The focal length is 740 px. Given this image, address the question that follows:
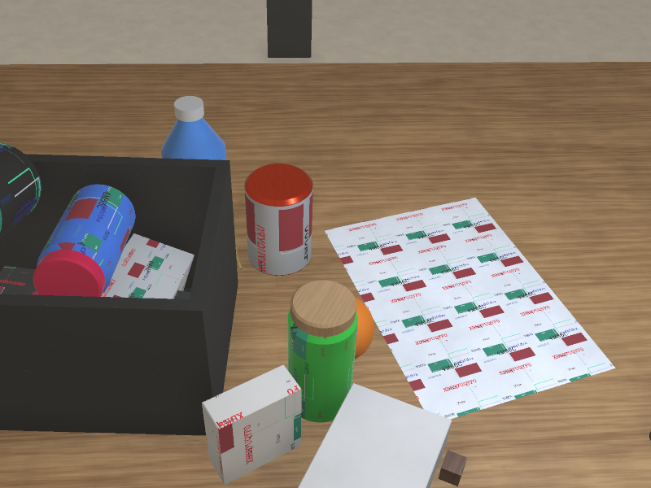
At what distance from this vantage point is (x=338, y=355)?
2.093 ft

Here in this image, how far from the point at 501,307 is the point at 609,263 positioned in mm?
161

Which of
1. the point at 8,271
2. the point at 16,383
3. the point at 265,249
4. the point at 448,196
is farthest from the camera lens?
the point at 448,196

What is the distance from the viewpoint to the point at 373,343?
77.9cm

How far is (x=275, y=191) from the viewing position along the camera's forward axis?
2.585 feet

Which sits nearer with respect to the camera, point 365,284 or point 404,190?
point 365,284

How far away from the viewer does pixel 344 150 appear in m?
1.041

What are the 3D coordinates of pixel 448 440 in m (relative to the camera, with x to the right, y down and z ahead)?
(0.115, 0.183, 0.694)

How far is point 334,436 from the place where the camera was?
64.6cm

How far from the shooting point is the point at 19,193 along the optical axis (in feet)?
2.195

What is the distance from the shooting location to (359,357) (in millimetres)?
765

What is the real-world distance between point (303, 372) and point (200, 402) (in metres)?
0.094

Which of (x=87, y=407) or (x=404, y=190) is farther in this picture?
(x=404, y=190)

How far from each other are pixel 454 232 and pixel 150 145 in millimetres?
437

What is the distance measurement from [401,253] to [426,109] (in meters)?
0.331

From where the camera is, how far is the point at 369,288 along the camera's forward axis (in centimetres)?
83.9

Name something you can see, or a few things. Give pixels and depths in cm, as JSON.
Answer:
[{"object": "jar", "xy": [85, 244], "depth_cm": 63.1}, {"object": "block", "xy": [452, 468], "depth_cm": 65.2}, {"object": "box", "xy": [253, 423], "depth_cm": 61.9}]

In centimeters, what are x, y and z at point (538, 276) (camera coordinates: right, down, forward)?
(24.7, 3.8, 86.1)
